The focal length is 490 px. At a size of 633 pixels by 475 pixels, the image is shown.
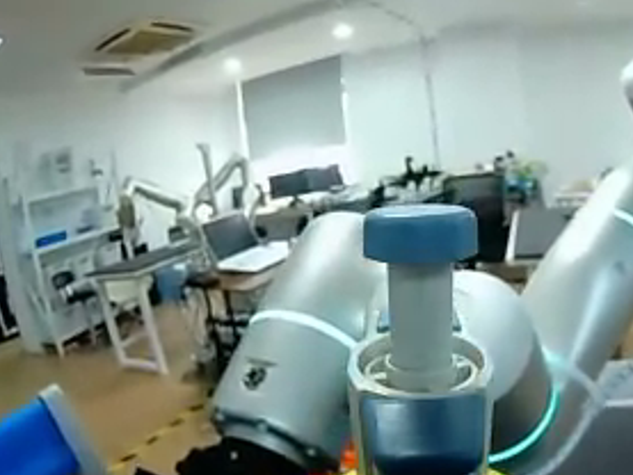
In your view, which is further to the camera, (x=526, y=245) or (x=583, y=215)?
(x=526, y=245)

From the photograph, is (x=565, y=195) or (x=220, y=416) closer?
(x=220, y=416)

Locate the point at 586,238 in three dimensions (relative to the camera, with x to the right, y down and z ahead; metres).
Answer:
(0.224, -0.003, 0.362)

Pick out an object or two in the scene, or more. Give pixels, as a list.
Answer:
- pipette (419,412)

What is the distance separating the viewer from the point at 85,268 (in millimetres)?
4596

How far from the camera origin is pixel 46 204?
442.1 centimetres

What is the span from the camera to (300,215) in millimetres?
5549

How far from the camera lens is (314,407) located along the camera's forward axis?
0.913 ft

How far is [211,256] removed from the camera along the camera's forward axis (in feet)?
7.827

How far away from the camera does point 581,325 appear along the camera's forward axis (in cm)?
31.8

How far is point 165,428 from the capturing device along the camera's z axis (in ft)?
7.885

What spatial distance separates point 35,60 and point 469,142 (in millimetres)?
4461

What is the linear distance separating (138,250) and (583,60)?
5142 millimetres

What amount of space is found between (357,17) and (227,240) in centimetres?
286.0

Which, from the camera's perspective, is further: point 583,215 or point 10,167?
point 10,167

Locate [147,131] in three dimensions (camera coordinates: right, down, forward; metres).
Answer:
(-2.086, -1.306, 5.579)

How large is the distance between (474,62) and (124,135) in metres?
3.990

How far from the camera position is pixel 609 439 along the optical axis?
0.533 metres
